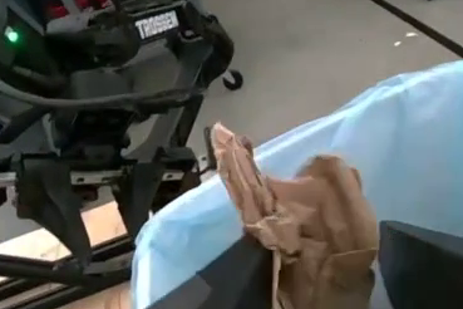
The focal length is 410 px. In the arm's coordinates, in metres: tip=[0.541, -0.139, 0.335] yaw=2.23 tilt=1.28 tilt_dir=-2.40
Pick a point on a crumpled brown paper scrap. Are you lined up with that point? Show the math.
Crumpled brown paper scrap: pixel (311, 241)
Spot straight below the gripper: (326, 236)
Offset right in the picture: about -0.003 m
Offset up in the picture: about -0.009 m
Picture right, in the arm's axes = (cos(yaw), sin(yaw)) = (cos(2.23), sin(2.23)) = (-0.612, 0.790)
Picture up, in the arm's axes = (-sin(yaw), cos(yaw)) = (-0.790, -0.612)
Move = offset right * picture right + offset up * picture up = -0.003 * (-0.612, 0.790) + (-0.009) * (-0.790, -0.612) = (0.009, 0.003) m
New position = tip + move = (0.541, -0.139) + (0.009, 0.003) = (0.550, -0.136) m
Distance to move = sqrt(0.009^2 + 0.003^2) = 0.009 m
Lined up (within 0.02 m)? 0.009 < 0.02, so yes
